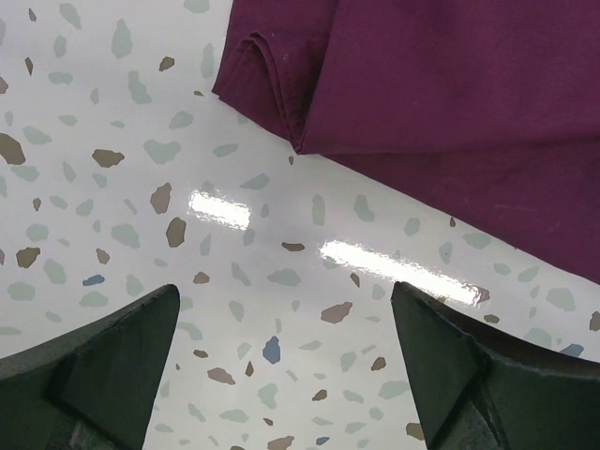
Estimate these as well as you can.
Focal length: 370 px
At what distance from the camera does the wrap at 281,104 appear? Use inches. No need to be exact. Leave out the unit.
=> 8
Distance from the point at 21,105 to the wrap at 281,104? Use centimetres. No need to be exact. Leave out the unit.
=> 16
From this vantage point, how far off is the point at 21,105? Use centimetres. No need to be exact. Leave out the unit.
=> 21
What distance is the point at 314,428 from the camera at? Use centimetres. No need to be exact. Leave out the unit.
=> 27
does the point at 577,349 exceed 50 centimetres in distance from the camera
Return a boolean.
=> False
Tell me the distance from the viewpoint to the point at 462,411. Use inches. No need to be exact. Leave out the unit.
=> 3
